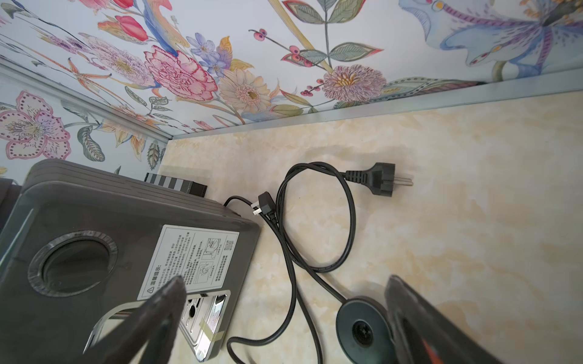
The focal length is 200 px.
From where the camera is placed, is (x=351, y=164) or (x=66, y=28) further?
(x=66, y=28)

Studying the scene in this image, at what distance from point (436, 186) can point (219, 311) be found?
338mm

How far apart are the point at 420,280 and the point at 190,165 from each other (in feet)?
1.906

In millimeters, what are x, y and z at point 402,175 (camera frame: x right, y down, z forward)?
(143, 1, 249)

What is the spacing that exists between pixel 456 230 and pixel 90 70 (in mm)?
696

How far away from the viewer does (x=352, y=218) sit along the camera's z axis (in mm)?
250

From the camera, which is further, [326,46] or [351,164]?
[351,164]

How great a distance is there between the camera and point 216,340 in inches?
12.35

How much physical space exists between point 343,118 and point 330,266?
0.210 metres

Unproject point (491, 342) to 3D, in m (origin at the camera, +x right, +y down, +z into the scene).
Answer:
(0.174, 0.132, 0.172)

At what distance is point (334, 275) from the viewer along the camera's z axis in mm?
262

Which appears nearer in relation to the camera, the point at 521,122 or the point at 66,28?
the point at 521,122

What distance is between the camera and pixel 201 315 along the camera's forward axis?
0.331 metres

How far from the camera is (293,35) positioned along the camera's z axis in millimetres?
243

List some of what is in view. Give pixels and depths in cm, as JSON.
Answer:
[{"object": "boxy grey plastic coffee machine", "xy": [104, 214], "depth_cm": 18.8}]

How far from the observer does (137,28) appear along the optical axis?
0.952 feet

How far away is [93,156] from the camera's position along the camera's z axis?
638mm

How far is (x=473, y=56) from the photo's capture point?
0.219 m
